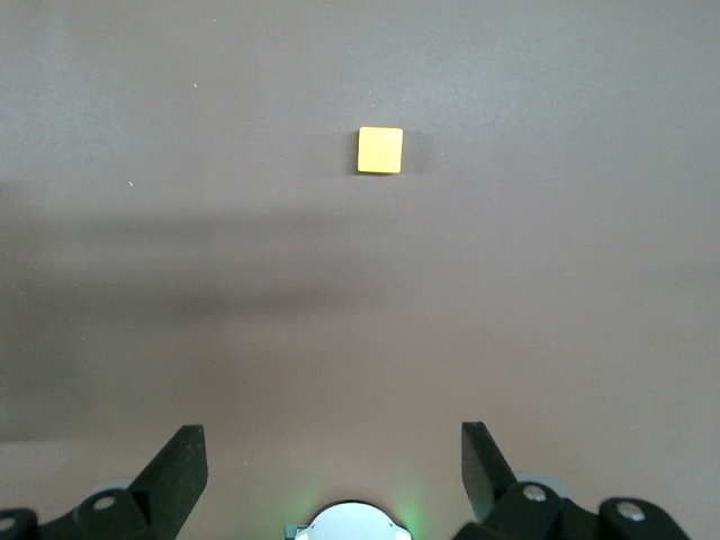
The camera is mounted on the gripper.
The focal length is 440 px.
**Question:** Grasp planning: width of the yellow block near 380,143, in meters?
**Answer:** 0.047 m

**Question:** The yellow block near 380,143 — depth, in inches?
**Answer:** 19.4 in

